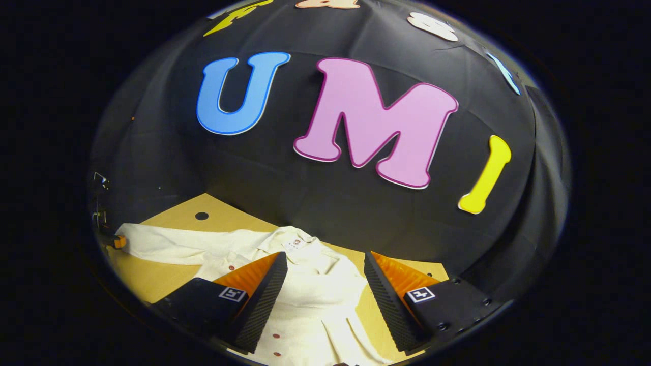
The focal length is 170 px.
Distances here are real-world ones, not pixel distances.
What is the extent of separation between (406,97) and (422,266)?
645 mm

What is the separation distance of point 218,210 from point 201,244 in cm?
22.2

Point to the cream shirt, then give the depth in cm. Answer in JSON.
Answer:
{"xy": [310, 284], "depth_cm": 34.2}

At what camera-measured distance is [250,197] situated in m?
0.519

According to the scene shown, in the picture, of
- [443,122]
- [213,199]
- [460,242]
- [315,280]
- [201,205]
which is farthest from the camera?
[213,199]

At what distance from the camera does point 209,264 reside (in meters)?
0.268

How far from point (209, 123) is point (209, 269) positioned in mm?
468

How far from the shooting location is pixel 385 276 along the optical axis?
0.304ft

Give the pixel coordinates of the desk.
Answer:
[152,277]

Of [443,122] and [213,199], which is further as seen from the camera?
[213,199]

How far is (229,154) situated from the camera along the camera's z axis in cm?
43.6

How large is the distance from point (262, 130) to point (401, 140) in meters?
0.345

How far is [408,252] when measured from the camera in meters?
0.499

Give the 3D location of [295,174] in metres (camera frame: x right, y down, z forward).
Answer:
(-0.083, -0.038, 0.427)

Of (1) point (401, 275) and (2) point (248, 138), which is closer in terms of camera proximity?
(1) point (401, 275)

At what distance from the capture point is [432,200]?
38.7cm

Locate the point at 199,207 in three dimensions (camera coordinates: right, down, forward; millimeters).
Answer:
(-513, 91, 505)

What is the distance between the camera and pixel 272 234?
1.626 ft

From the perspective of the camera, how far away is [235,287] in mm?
71
